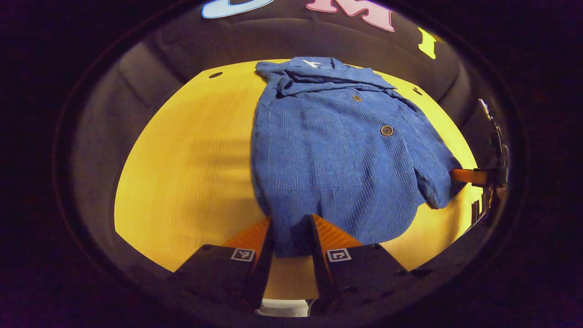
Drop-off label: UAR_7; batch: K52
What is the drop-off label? UAR_7
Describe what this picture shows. A fisheye view shows a blue garment with buttons lying on a yellowish wooden table, with a gripper's jaws at the bottom and colorful letters on a dark background at the top.
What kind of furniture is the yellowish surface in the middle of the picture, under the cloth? Table
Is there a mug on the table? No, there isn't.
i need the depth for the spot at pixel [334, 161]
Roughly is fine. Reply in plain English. I'd estimate 7 inches.
